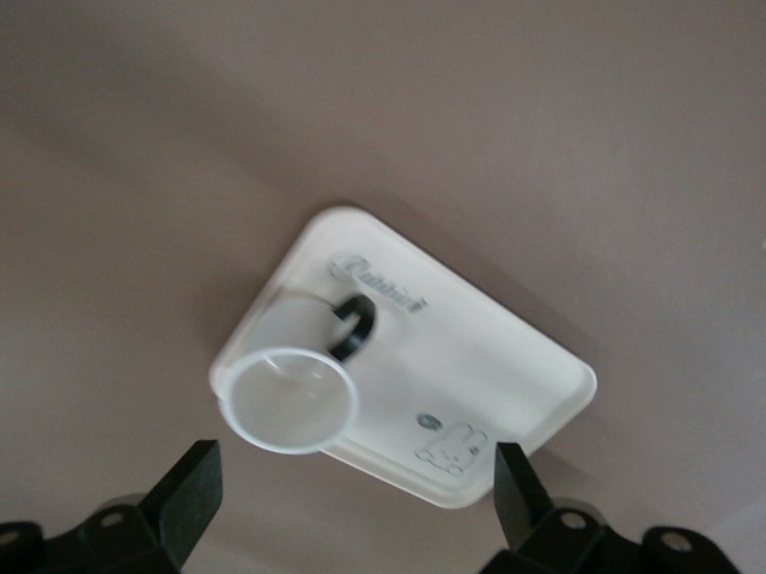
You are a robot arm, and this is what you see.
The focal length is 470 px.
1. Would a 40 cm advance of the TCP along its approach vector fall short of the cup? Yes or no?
no
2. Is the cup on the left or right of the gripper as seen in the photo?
Should be left.
